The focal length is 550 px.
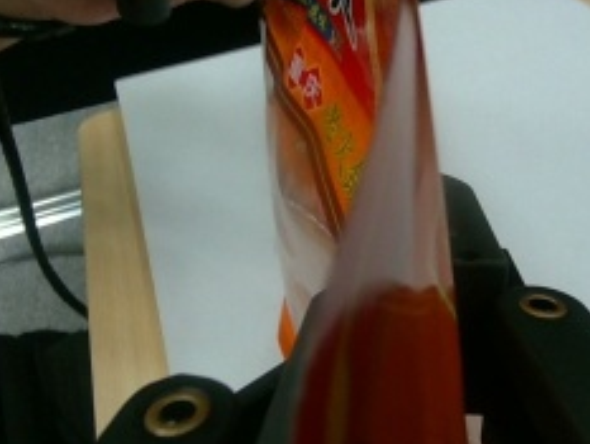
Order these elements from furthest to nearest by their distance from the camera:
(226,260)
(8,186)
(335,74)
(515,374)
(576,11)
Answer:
(8,186) → (576,11) → (226,260) → (335,74) → (515,374)

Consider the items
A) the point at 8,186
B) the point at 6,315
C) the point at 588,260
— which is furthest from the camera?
the point at 8,186

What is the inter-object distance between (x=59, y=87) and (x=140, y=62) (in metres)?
0.207

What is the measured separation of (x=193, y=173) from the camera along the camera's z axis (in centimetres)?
45.3

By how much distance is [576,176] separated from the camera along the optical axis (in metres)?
0.387

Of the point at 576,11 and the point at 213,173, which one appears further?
the point at 576,11

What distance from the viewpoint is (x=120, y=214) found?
1.463ft

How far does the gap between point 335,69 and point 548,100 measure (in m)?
0.389

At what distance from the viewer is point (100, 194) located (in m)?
0.469

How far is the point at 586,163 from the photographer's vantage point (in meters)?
0.393

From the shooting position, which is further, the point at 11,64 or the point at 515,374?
the point at 11,64

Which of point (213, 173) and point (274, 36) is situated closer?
point (274, 36)

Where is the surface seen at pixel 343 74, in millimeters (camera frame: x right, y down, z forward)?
(12, -35, 128)

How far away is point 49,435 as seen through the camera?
38.4 centimetres

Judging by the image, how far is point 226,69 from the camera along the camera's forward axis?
0.557 m

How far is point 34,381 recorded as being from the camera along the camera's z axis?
419 millimetres

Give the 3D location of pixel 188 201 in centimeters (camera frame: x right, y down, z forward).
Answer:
(-7.9, -1.6, 43.1)

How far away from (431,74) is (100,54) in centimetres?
104.9

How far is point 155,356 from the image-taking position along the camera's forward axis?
34.5 cm

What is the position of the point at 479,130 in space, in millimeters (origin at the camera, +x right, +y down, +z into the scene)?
(153, -75, 437)

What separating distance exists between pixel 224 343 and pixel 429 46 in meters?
0.362

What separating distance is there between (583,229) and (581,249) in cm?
1.9

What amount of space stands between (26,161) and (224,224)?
4.404ft
